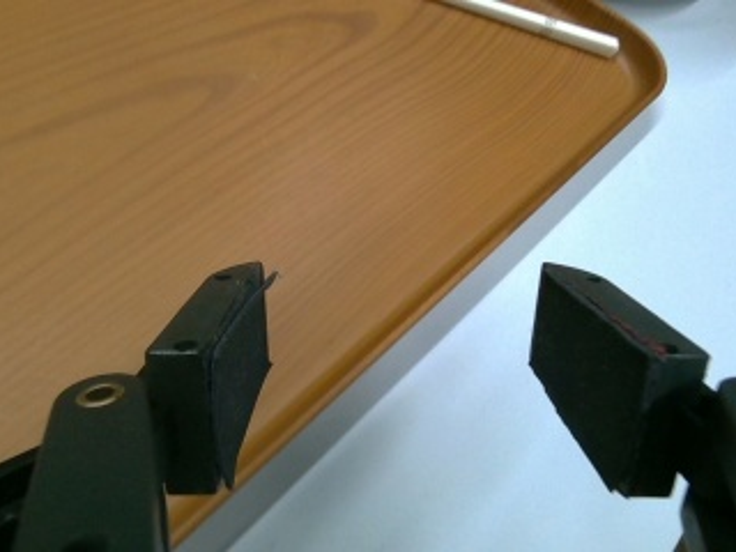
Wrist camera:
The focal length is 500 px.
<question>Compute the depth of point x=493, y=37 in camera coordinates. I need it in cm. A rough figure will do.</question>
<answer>~24 centimeters.</answer>
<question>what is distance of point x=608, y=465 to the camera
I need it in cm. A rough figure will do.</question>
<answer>~8 centimeters.</answer>
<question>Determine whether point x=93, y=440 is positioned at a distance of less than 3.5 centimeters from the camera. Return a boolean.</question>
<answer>False</answer>
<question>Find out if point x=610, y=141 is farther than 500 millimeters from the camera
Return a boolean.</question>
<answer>False</answer>
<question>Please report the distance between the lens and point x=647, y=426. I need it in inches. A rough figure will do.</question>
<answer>~3 inches.</answer>
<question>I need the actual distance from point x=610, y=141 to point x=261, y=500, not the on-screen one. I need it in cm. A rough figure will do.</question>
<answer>~20 centimeters.</answer>
